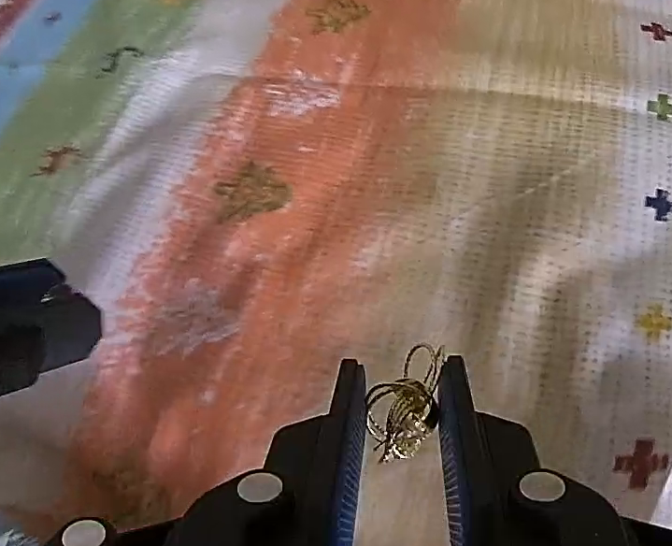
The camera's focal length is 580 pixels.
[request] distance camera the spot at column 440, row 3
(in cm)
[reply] That's 31.6cm.
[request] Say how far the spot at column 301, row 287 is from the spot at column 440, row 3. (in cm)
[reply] approx 19.7cm
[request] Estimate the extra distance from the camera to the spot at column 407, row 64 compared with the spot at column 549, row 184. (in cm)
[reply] 5.7cm.
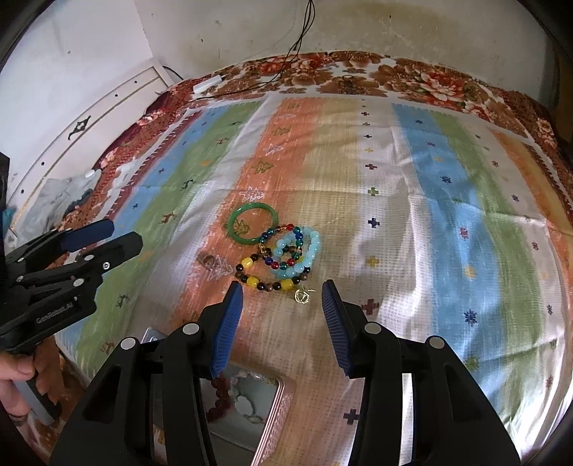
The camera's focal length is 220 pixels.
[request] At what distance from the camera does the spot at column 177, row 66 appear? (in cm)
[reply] Close to 85.7cm.
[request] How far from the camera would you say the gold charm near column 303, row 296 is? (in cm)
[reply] I'd estimate 24.0cm.
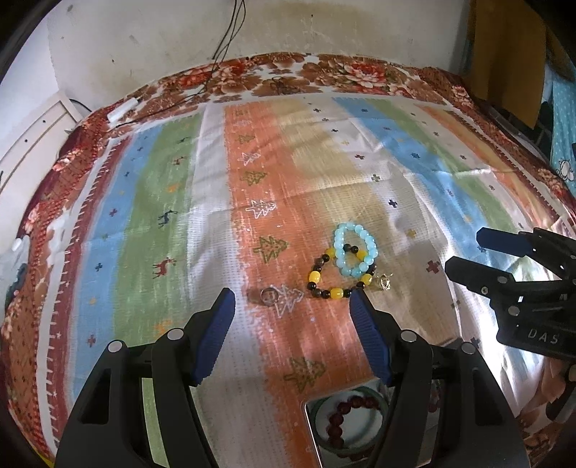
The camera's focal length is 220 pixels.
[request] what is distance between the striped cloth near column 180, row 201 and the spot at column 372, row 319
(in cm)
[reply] Looks like 32.6cm.
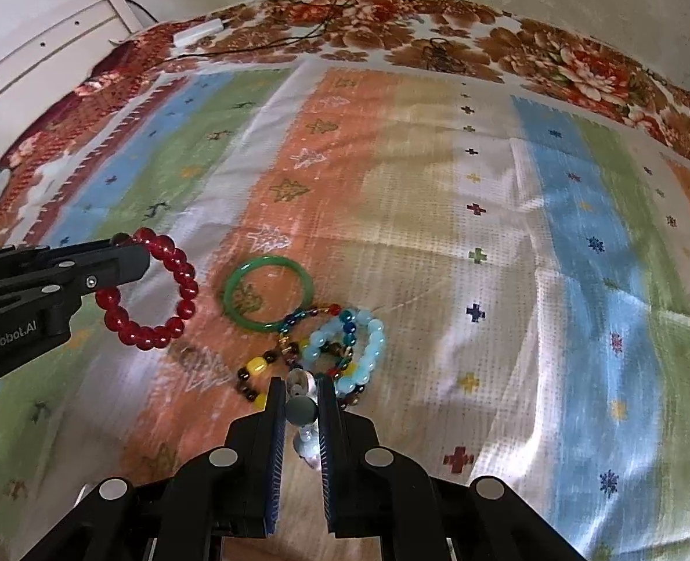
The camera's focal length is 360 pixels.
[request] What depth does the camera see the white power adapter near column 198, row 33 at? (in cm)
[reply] 74.4cm from the camera.
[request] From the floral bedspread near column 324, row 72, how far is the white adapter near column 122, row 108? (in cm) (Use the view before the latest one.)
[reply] Roughly 82.2cm in a straight line.
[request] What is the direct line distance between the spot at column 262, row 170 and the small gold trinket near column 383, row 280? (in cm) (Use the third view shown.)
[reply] The distance is about 25.5cm.
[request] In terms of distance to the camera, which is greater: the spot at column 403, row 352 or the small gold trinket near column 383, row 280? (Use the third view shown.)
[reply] The farther one is the small gold trinket near column 383, row 280.
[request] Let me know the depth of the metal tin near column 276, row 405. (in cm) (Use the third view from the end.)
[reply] Approximately 12.1cm.
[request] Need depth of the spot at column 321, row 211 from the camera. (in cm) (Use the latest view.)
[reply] The spot at column 321, row 211 sits about 34.6cm away.
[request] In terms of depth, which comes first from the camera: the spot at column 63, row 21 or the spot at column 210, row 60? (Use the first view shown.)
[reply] the spot at column 210, row 60
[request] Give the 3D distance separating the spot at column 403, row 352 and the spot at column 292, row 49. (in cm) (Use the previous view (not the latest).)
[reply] Around 104.5cm, point to point.
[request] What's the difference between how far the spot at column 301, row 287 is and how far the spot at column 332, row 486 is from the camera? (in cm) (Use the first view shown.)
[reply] Close to 16.7cm.
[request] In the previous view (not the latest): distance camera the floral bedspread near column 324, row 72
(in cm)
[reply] About 67.4cm from the camera.
